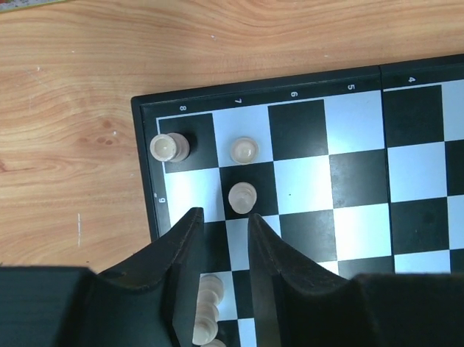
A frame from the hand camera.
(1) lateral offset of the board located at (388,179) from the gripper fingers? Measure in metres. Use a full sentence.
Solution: The off-center distance of the board from the gripper centerline is 0.093 m to the right.
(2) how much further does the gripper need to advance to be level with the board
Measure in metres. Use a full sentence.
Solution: Projected onto the approach axis, the distance from the fingertips to the board comes to 0.036 m.
